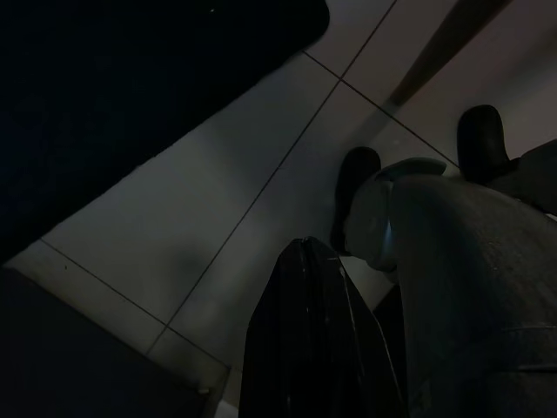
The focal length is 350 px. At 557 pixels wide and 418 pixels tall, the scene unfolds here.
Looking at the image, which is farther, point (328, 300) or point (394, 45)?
point (394, 45)

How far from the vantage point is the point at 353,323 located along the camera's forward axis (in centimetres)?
7.4

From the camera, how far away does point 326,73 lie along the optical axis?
1.984 ft

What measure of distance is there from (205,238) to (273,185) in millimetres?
167

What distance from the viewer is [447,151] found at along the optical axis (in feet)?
2.04

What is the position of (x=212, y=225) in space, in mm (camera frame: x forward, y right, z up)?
(675, -124, -29)

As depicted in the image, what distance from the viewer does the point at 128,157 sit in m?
0.67

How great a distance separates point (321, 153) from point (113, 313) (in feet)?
1.72

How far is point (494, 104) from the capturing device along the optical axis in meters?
0.60

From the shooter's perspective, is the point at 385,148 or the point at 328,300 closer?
the point at 328,300

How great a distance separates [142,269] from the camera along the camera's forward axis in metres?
0.69

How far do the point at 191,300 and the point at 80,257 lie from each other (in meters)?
0.24

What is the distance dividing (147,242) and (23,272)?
24.9cm

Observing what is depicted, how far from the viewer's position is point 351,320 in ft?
0.24

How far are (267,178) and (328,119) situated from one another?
5.98 inches

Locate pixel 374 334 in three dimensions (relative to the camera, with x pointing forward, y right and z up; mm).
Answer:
(74, 21, -26)

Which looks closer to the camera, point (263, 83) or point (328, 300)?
point (328, 300)

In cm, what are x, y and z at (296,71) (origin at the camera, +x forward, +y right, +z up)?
(60.9, 3.3, 24.1)

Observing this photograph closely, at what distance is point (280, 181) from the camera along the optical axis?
65.2 centimetres

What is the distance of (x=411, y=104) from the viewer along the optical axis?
60.5 cm

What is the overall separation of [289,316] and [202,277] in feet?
2.14
